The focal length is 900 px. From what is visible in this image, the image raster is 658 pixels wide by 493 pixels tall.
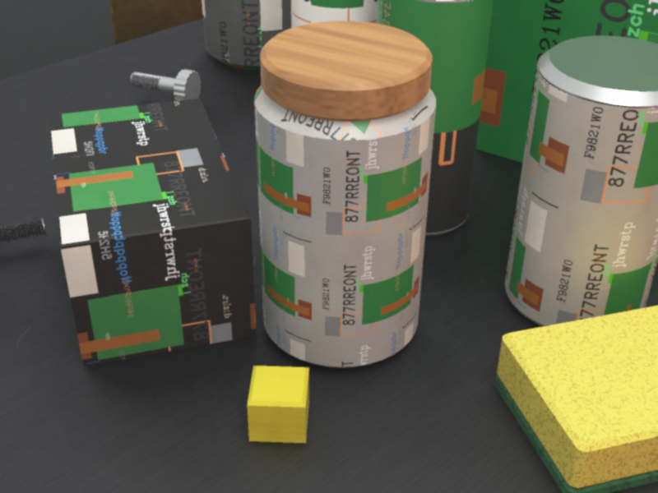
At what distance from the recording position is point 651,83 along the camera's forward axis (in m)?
0.350

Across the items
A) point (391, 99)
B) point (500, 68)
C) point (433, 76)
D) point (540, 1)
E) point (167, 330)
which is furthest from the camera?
point (500, 68)

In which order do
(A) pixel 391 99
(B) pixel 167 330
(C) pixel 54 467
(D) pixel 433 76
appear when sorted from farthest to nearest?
(D) pixel 433 76
(B) pixel 167 330
(C) pixel 54 467
(A) pixel 391 99

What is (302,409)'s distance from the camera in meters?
0.344

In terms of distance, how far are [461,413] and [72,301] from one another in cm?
16.7

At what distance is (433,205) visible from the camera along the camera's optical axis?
18.27 inches

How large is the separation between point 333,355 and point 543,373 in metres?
0.088

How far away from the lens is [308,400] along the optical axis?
36.3 cm

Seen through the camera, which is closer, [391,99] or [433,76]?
[391,99]

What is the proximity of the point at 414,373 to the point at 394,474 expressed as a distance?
58 millimetres

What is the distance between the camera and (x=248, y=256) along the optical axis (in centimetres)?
38.4

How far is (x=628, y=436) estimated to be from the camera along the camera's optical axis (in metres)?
0.322

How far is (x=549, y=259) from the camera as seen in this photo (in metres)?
0.393

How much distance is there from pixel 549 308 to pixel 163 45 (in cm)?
41.3

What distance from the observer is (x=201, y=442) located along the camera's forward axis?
356 mm

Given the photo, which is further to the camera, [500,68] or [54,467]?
[500,68]

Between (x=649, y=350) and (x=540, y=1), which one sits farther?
(x=540, y=1)

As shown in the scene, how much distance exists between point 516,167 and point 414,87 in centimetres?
23.1

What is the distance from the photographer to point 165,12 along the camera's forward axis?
243.8cm

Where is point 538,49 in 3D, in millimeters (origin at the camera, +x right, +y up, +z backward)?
(118, 111, -506)

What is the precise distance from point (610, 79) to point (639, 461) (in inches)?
5.76

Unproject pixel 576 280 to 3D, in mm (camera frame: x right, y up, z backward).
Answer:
(108, -15, -391)

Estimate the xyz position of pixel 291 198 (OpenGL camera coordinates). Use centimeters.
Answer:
(-1.4, 1.8, -34.5)
